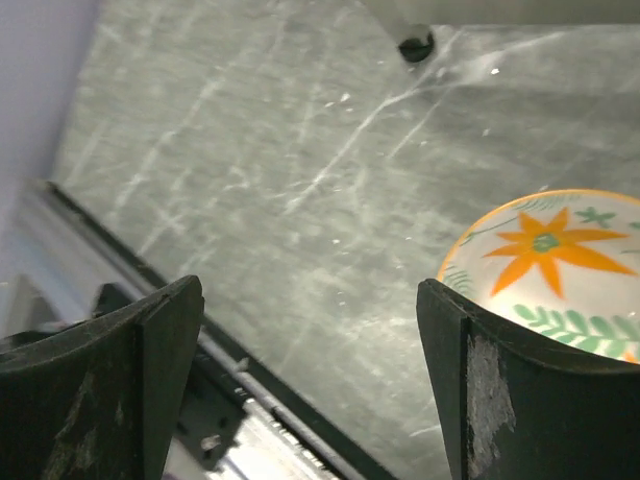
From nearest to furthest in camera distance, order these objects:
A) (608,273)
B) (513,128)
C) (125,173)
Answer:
1. (608,273)
2. (513,128)
3. (125,173)

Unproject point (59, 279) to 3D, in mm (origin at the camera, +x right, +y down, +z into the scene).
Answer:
(-292, 44, 459)

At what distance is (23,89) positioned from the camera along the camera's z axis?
17.26 inches

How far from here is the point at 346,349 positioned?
294 millimetres

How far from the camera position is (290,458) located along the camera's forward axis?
31.6 cm

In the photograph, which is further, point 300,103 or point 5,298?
point 5,298

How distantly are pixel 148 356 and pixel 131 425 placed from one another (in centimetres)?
1.7

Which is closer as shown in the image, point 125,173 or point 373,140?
point 373,140

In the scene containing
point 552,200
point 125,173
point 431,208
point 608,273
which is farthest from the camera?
point 125,173

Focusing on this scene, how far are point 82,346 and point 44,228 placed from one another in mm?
477

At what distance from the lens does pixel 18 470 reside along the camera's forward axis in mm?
64

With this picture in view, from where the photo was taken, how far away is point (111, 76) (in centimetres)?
41.7

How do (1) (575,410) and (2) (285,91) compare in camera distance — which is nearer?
(1) (575,410)

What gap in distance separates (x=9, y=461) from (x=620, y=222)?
0.721 feet

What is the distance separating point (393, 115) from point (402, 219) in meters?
0.071

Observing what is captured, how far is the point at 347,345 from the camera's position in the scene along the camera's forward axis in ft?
0.961

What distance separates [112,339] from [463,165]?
8.71 inches

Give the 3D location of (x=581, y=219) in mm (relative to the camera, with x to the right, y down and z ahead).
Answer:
(124, -10, 191)

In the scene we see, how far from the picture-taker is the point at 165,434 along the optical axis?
4.60 inches

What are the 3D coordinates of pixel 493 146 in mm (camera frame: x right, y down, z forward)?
(105, -56, 244)

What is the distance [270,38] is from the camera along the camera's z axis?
32.1cm

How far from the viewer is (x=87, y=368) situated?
80 mm

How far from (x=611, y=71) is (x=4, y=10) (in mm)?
512
